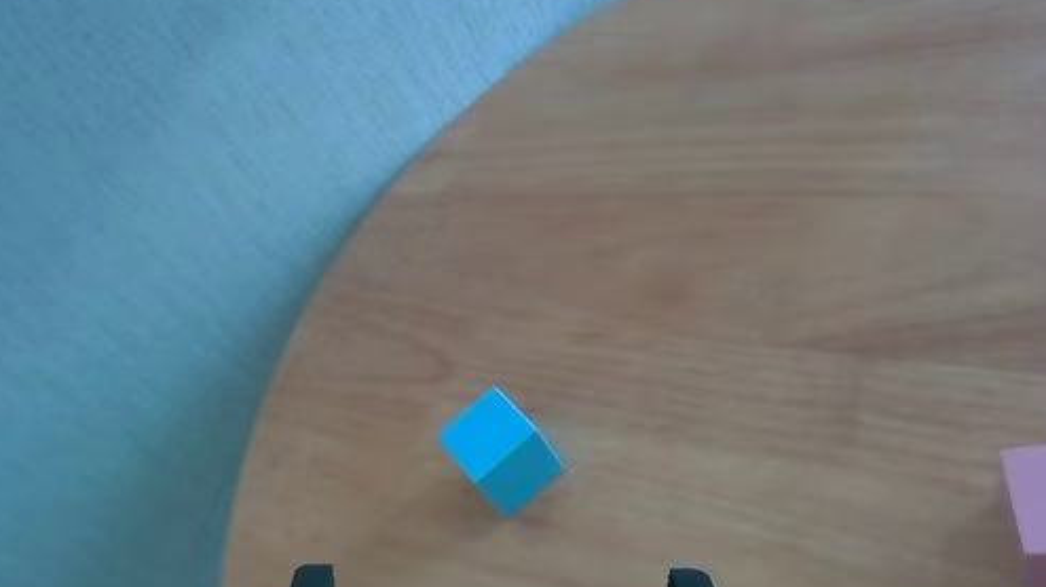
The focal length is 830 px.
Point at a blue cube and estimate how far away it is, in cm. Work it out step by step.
Location: (493, 442)
Opposite edges: (464, 410), (540, 493)
Size in pixels = sqrt((540 - 464)^2 + (493 - 410)^2) = 113 px
Actual size ≈ 4.2 cm
Distance = focal length * actual size / size in pixels = 830 * 4.2 / 113 = 30.8 cm
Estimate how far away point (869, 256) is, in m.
0.310
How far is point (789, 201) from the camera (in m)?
0.342
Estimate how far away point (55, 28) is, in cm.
36.7
